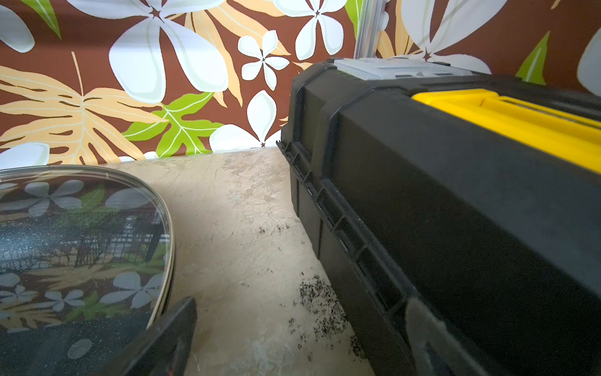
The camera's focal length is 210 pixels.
**In the hand cam, gripper up or down to aim squarely at the black toolbox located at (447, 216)?**
Seen from the hand camera, aiming at the black toolbox calls for a shift up.

**Find the left/right offset of the black toolbox relative to the tips of the gripper. (in centimetres)**
For the fingers to line up with the black toolbox, the hand should shift 6.0 centimeters to the right.

